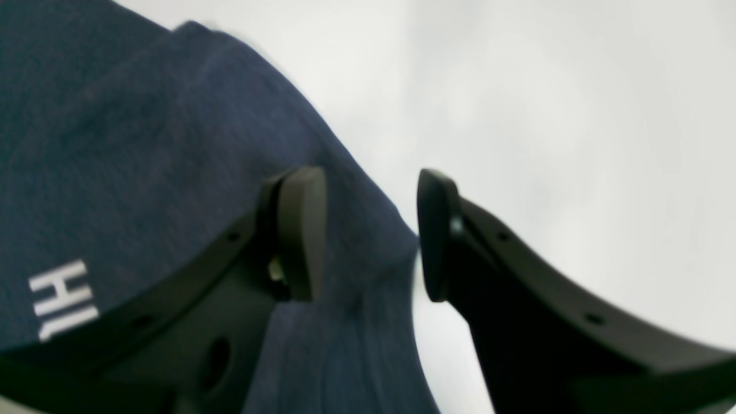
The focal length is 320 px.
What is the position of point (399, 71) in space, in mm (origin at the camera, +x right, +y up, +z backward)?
(20, 89, -206)

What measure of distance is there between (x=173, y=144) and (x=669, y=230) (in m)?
0.30

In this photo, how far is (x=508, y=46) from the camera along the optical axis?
0.21 m

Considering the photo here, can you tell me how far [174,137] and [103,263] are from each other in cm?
7.4

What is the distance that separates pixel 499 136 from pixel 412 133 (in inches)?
2.19

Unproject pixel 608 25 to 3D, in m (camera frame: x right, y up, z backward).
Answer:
(0.161, 0.122, -0.209)

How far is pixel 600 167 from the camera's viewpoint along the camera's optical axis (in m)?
0.20

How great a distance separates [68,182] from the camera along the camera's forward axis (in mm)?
167

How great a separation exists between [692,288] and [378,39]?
0.25 m

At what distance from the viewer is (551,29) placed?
0.21 metres

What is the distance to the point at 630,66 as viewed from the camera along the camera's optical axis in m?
0.20

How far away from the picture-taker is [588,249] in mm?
191

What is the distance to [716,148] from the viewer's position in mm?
198

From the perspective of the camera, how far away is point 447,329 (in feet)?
0.63

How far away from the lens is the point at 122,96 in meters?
0.17

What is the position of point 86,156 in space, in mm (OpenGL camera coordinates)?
(-154, 28, -170)

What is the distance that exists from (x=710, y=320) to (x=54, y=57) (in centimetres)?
41.4

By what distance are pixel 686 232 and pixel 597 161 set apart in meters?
0.07
